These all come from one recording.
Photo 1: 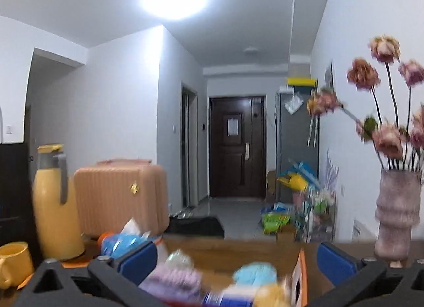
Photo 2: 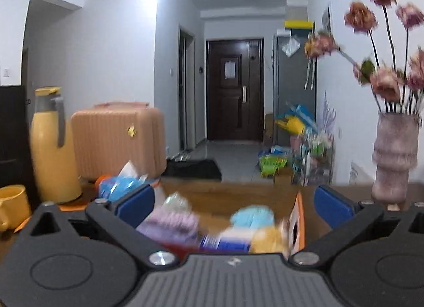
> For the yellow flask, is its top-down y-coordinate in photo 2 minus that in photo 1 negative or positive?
negative
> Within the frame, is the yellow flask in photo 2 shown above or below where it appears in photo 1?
above
